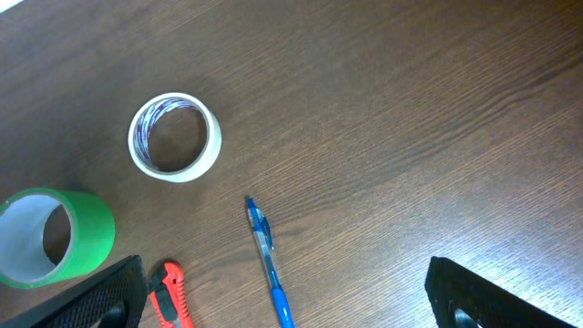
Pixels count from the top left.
- Find the real distance, not the image one, between the spot at pixel [226, 134] and the spot at pixel [30, 52].
- 27.4 centimetres
- What's the camera depth reading for the spot at pixel [226, 134]?
- 31.8 centimetres
- Which is nearer to us in this shot, the spot at pixel [30, 52] or the spot at pixel [258, 218]?
- the spot at pixel [258, 218]
- how far is the spot at pixel [26, 178] from the spot at pixel [121, 116] in real life
- 12.7 centimetres
- Checking: how far is the spot at pixel [118, 229] from my camera right now?
- 31.0 centimetres
- the camera and the spot at pixel [121, 116] less than 50 centimetres apart? Yes or no?
- yes
- does the camera sit more than 20 centimetres from the spot at pixel [26, 178]
Yes or no?
- yes
